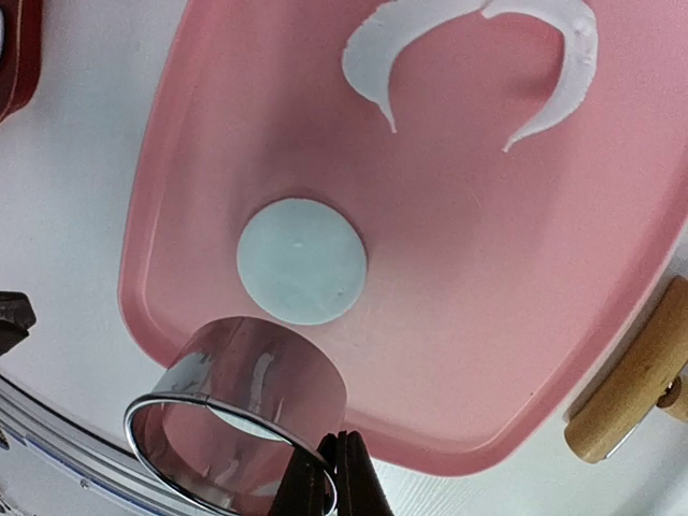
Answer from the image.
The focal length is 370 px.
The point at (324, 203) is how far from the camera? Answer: 0.142 metres
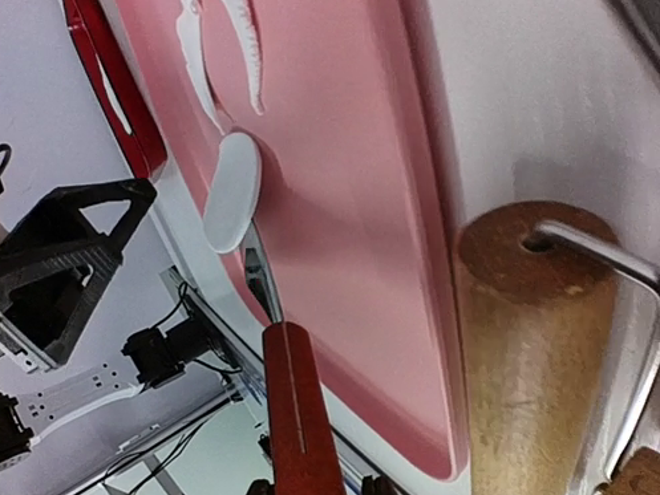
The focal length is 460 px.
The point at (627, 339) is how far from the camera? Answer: 0.079 metres
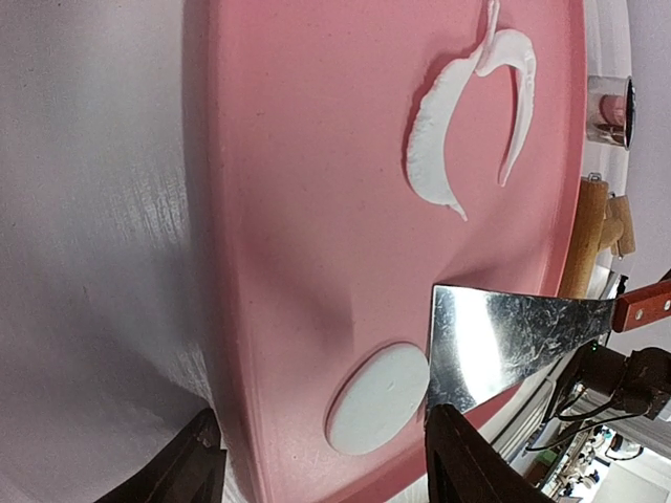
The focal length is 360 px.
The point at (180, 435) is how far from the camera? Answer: 0.071 metres
